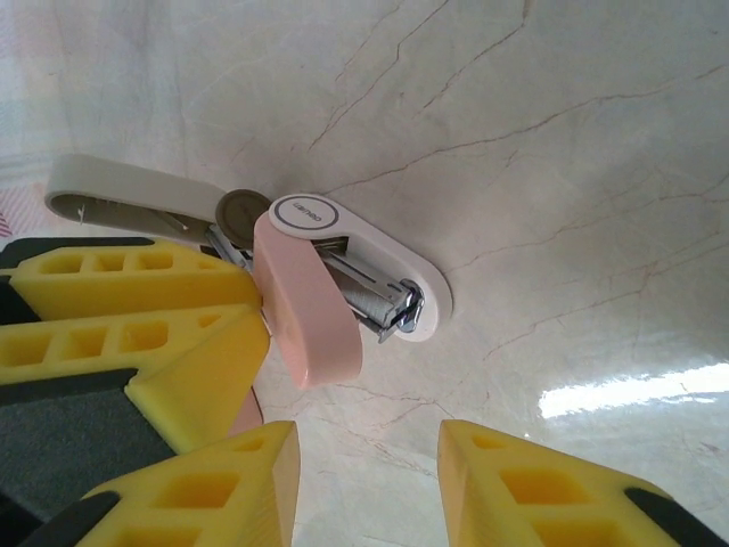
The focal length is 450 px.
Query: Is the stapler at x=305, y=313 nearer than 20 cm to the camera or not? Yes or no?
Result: yes
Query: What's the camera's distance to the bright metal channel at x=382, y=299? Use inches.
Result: 5.2 in
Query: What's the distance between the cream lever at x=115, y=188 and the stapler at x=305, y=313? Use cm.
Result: 8.8 cm
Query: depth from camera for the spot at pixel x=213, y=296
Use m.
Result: 0.131 m
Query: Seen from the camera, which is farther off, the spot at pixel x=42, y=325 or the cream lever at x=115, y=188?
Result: the cream lever at x=115, y=188
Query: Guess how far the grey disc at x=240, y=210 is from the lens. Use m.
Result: 0.171 m
